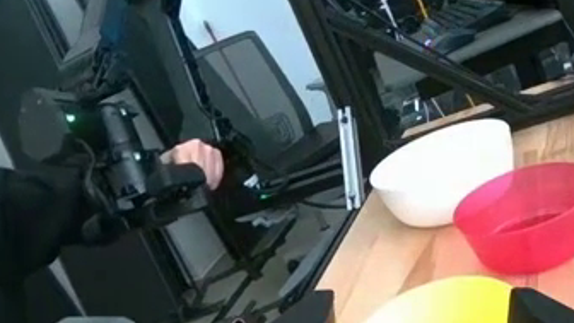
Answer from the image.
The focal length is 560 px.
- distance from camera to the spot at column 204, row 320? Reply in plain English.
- The camera sees the spot at column 204, row 320 at a depth of 112.6 inches.
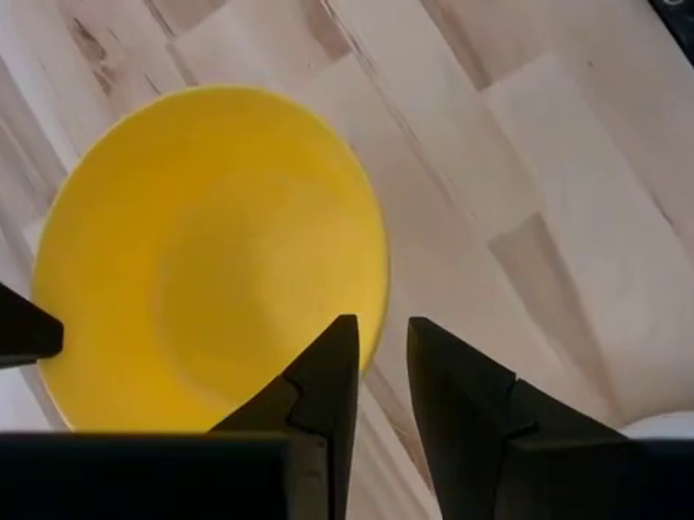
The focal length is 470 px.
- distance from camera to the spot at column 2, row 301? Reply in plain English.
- The camera sees the spot at column 2, row 301 at a depth of 5.4 inches.
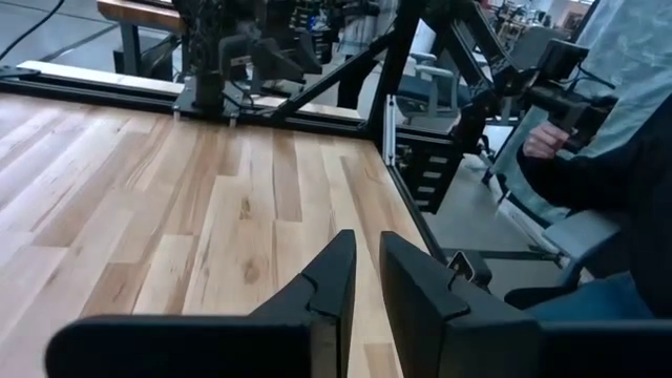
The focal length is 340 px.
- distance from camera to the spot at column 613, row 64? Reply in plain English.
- The camera sees the spot at column 613, row 64 at a depth of 79.1 inches.
